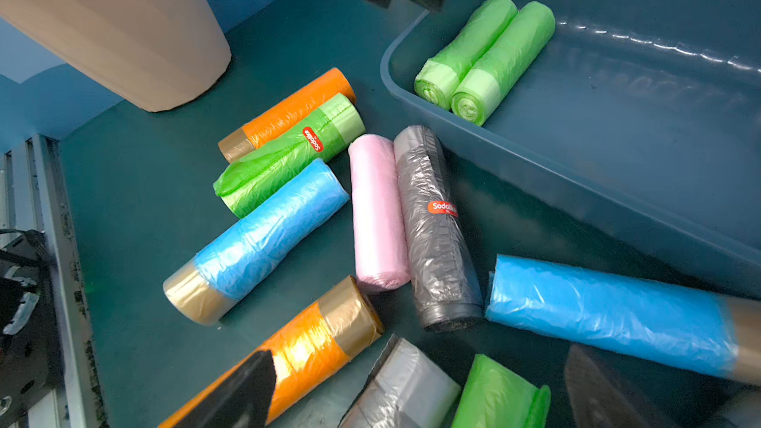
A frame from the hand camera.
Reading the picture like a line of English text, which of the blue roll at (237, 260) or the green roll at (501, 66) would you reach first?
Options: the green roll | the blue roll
the blue roll
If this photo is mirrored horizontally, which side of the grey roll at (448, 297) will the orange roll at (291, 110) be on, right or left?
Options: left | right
right
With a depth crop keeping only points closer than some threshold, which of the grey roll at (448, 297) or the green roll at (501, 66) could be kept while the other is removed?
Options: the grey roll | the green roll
the grey roll
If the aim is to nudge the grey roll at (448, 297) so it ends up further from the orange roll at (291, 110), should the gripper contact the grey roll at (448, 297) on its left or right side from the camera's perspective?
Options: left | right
left
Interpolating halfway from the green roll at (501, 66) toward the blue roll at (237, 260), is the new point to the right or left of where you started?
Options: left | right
left
